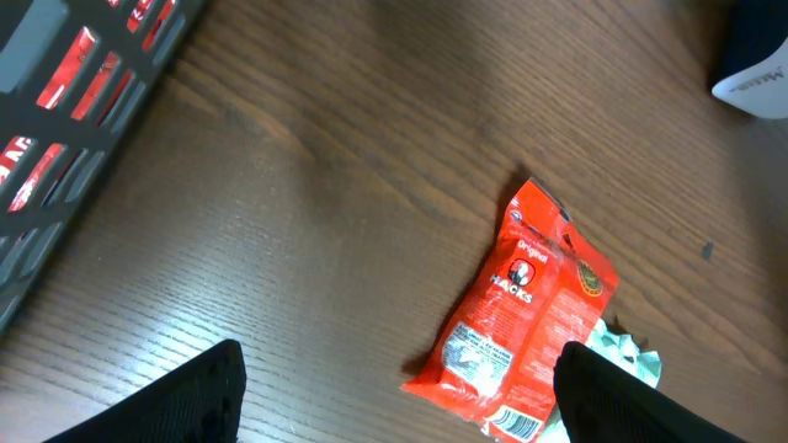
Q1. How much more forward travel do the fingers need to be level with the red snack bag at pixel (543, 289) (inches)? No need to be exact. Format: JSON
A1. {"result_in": 6}

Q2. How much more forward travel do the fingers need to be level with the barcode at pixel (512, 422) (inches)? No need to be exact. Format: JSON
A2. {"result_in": 4}

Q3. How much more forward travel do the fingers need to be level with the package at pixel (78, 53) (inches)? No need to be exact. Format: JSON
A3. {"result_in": 2}

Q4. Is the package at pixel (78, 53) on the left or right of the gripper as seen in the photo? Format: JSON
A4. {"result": "left"}

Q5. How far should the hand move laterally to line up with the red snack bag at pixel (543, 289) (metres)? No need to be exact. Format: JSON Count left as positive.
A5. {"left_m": -0.10}

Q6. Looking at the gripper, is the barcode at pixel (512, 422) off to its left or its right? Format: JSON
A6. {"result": "right"}

